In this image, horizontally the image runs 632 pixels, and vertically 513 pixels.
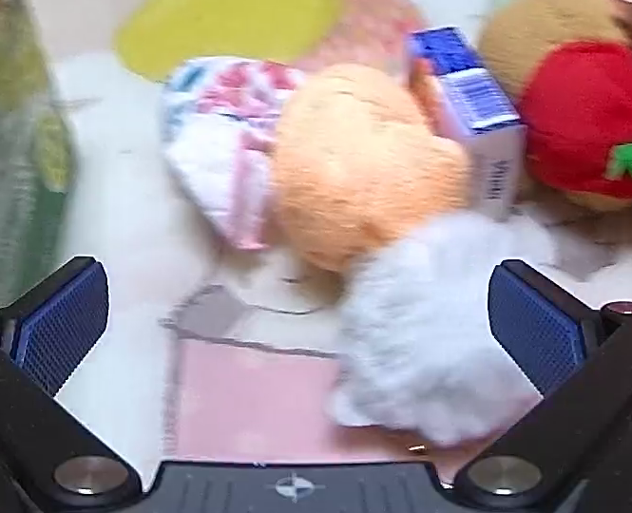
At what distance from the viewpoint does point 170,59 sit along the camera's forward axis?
359 mm

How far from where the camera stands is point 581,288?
243 millimetres

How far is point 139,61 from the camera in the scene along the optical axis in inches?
14.25

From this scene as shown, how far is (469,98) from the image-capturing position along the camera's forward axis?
0.228m

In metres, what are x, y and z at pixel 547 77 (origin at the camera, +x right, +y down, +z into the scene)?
(0.079, -0.058, 0.224)

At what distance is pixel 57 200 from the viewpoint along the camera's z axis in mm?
272

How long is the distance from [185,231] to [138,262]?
0.076 feet

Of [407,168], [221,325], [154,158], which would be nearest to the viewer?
[407,168]

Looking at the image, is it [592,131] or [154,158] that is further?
[154,158]

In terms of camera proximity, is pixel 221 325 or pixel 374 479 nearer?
pixel 374 479

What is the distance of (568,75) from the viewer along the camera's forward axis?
0.728ft

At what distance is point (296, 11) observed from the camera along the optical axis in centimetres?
37.8

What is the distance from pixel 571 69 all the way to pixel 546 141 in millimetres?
26

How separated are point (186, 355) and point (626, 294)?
15.7 cm

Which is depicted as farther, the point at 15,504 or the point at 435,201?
the point at 435,201

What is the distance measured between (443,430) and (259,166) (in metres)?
0.115

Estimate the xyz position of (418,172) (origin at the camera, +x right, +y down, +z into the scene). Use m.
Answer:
(0.030, -0.024, 0.204)

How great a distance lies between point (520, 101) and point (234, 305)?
12.4cm

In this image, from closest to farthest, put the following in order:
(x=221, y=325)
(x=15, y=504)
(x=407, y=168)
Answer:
1. (x=15, y=504)
2. (x=407, y=168)
3. (x=221, y=325)

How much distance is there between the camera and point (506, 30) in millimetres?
237

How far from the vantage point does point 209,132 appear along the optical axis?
0.854ft

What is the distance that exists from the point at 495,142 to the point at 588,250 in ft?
0.212

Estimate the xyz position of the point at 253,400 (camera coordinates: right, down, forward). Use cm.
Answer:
(-2.0, 4.8, 22.9)
